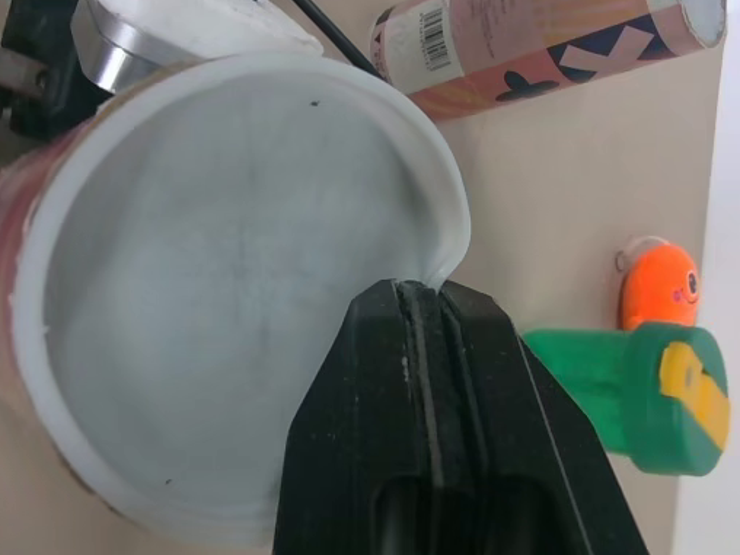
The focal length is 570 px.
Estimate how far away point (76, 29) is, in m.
0.102
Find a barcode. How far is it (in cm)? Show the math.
Location: (430, 21)
Opposite edges: (429, 14), (438, 68)
Size in pixels = √((438 - 429)² + (68 - 14)²) = 55 px
Physical size ≈ 2.6 cm
Depth = focal length × physical size / size in pixels = 570 × 2.6 / 55 = 26.9 cm
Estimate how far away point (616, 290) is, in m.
0.442
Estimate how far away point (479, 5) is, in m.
0.239
